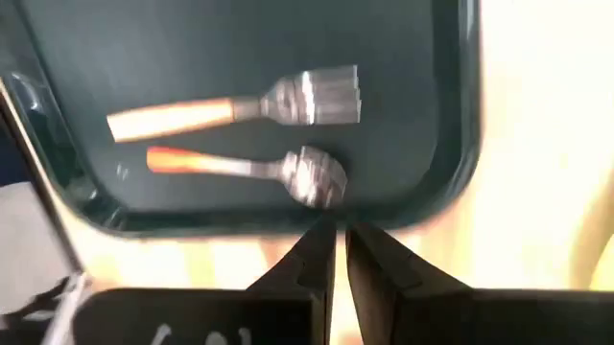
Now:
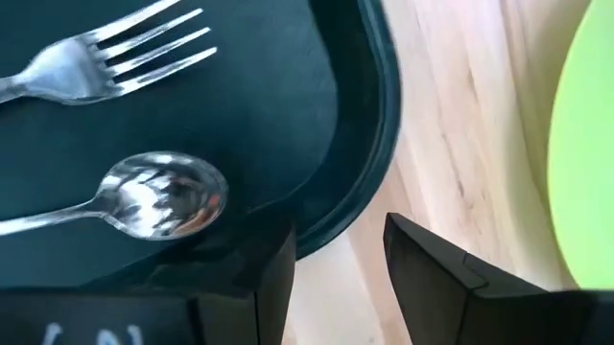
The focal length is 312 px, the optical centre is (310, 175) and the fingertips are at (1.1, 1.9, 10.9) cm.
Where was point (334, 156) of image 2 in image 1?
[422, 188]
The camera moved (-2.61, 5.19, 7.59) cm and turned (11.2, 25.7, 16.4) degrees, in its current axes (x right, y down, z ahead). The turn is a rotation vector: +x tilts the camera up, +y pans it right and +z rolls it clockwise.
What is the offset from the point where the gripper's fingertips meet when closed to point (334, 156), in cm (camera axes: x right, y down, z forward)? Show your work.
In image 1: (422, 188)
Lens distortion: small
Without the rotation = (422, 188) rotated by (-11.2, -25.7, -16.4) degrees = (287, 236)
Parallax in y = 236 - 156 = 80 px
Pixels from centre = 236 - 175 = 61 px
Depth = (focal length * move down - pixels from centre * move ahead) / parallax = (312 * 5.19 - 61 * 7.59) / 80 = (1619.28 - 462.99) / 80 = 1156.29 / 80 = 14.5 cm
Right of the camera = (x - centre x) * depth / focal length = (334 - 310) * 14.5 / 312 = 1.1 cm
Down from the camera = (y - centre y) * depth / focal length = (156 - 175) * 14.5 / 312 = -0.9 cm
From the fingertips = (right, down, depth) - fingertips = (1.1, -0.9, 14.5) - (1.1, 1.9, 10.9) = (0.0, -2.8, 3.6) cm
Between the fingers? no
